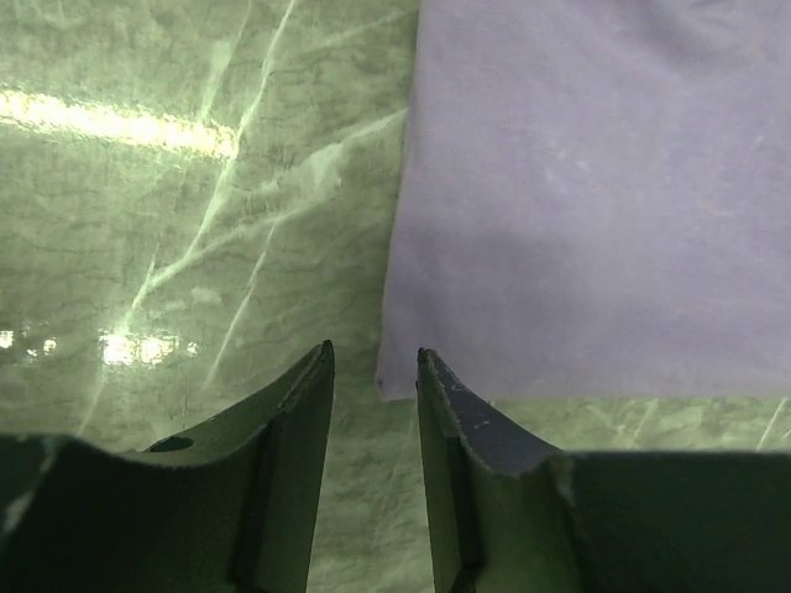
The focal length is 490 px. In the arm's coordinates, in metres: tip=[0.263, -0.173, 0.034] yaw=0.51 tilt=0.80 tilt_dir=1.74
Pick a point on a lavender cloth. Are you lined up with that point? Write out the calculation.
Lavender cloth: pixel (591, 246)
Where the gripper would land if it went straight down: (355, 340)
Offset right in the picture ≈ 0.096 m
Offset up in the picture ≈ 0.033 m
Picture right, in the arm's axes = (cos(yaw), sin(yaw)) = (cos(0.51), sin(0.51)) = (0.873, 0.488)
Picture up, in the arm's axes = (-sin(yaw), cos(yaw)) = (-0.488, 0.873)
Move = offset right × picture right + offset up × picture up = 0.096 × (0.873, 0.488) + 0.033 × (-0.488, 0.873) = (0.068, 0.076) m
Goal = tip + move = (0.263, -0.173) + (0.068, 0.076) = (0.331, -0.097) m
Length of the move = √(0.068² + 0.076²) = 0.102 m
Lined up (within 0.02 m)? 0.102 ≥ 0.02, so no
